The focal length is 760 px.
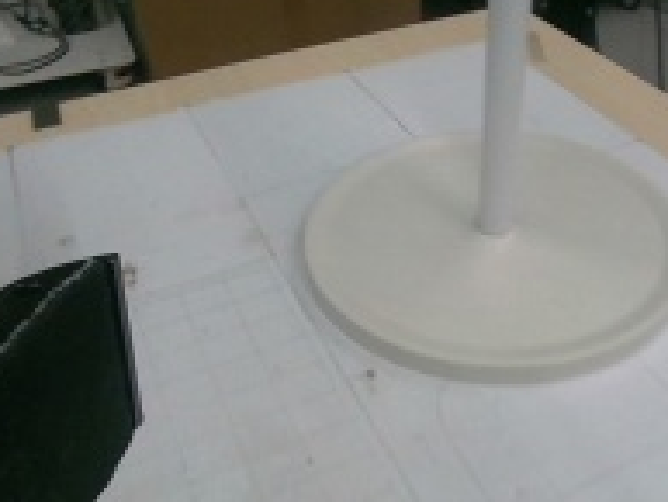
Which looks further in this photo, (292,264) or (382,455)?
(292,264)

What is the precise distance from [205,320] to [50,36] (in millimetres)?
1986

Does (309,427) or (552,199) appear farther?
(552,199)

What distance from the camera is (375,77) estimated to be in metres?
0.586

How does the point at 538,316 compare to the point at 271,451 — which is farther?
the point at 538,316

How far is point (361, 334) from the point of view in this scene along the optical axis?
0.357 metres

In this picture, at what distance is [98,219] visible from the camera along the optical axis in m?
0.466

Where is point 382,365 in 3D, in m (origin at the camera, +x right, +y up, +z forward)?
(0.023, -0.053, 0.350)

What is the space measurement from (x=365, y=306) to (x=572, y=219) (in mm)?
132

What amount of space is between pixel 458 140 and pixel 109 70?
1678 mm

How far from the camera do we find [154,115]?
56.4cm

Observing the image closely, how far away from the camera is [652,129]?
531 mm

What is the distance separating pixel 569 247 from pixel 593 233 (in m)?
0.019

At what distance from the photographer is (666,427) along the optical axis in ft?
1.004

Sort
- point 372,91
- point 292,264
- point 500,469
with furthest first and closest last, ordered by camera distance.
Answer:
1. point 372,91
2. point 292,264
3. point 500,469

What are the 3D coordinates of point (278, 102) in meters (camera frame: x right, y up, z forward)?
(-0.039, 0.110, 0.567)

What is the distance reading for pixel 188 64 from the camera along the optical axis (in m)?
1.936

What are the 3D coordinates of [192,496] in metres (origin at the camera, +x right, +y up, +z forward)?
(-0.055, -0.098, 0.305)

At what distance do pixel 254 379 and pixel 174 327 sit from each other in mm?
58

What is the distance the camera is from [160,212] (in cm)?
46.5

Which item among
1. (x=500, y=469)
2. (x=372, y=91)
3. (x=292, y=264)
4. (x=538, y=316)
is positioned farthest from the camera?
(x=372, y=91)

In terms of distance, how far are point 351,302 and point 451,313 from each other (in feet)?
0.162

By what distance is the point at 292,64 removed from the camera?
0.660m
